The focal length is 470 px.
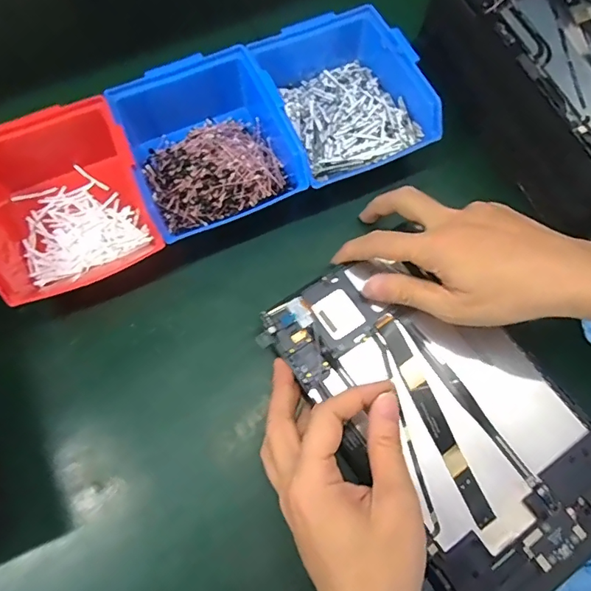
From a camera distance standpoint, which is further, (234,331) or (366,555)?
(234,331)

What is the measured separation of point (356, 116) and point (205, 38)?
35.7 centimetres

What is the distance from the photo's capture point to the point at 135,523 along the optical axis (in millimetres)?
331

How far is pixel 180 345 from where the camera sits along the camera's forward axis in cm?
37.2

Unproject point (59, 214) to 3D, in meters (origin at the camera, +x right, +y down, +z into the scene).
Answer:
(-0.199, -0.068, 0.396)

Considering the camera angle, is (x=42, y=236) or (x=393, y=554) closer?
(x=393, y=554)

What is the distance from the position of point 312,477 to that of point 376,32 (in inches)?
14.32

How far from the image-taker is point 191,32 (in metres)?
0.65

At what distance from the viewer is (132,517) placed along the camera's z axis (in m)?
0.33

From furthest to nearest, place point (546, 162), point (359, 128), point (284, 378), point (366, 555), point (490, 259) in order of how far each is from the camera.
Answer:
1. point (359, 128)
2. point (546, 162)
3. point (284, 378)
4. point (490, 259)
5. point (366, 555)

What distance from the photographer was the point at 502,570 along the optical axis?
0.29 metres

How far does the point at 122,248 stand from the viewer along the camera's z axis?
385 mm

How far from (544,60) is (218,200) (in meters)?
0.27

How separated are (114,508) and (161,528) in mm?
37

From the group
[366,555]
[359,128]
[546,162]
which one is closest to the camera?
[366,555]

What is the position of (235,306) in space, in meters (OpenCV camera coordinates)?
(-0.050, 0.009, 0.390)

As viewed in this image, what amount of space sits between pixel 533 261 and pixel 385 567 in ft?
0.64

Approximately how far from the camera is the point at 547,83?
354mm

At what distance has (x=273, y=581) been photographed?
31.6cm

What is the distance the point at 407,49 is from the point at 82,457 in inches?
15.92

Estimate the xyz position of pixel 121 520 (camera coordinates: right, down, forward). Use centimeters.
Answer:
(-12.2, 15.8, 33.1)

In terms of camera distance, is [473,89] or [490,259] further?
[473,89]

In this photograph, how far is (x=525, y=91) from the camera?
0.36 meters
